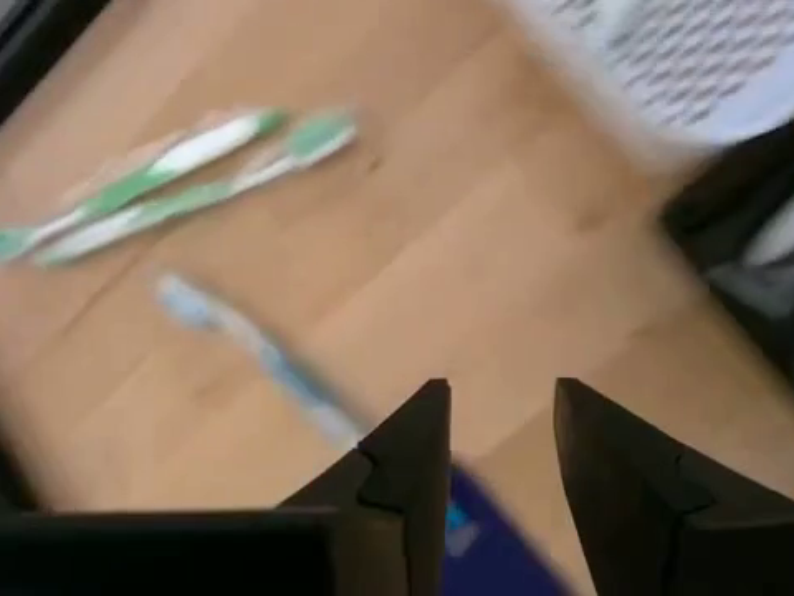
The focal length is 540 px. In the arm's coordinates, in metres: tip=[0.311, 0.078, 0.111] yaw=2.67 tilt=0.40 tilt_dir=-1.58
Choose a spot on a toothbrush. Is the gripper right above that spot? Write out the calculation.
Toothbrush: at (9, 242)
Going straight down, the gripper lands at: (526, 350)
Gap right in the picture ≈ -0.268 m
Gap up in the picture ≈ 0.053 m
Picture right, in the arm's axes = (cos(yaw), sin(yaw)) = (cos(2.67), sin(2.67)) = (-0.891, 0.454)
Picture up, in the arm's axes = (-sin(yaw), cos(yaw)) = (-0.454, -0.891)
Move = gap right · picture right + gap up · picture up = -0.268 · (-0.891, 0.454) + 0.053 · (-0.454, -0.891) = (0.215, -0.169) m
Goal = tip + move = (0.311, 0.078) + (0.215, -0.169) = (0.526, -0.091) m
Distance to move = √(0.215² + (-0.169)²) = 0.273 m
Lined up (within 0.02 m)? 0.273 ≥ 0.02, so no
